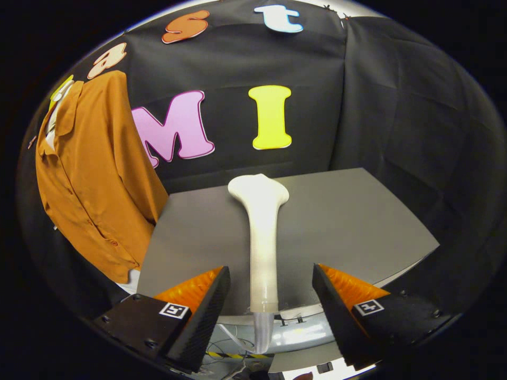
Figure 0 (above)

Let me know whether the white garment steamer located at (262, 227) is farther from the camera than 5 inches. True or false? true
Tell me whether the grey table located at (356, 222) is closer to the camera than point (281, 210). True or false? true
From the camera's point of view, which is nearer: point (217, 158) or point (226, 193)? point (226, 193)
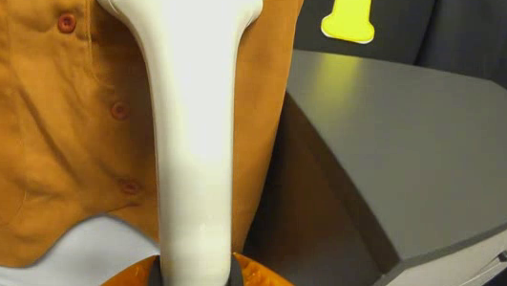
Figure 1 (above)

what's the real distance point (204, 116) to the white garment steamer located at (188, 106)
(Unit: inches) approx. 0.3 inches
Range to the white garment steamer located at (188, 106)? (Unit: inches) approx. 5.0 inches
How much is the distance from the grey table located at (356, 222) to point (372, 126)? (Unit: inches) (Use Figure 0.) approx. 22.4 inches
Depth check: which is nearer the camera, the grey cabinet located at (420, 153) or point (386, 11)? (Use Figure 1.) the grey cabinet located at (420, 153)
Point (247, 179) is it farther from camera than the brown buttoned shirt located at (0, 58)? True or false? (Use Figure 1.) true
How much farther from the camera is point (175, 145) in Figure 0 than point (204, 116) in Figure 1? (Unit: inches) 19.5 inches
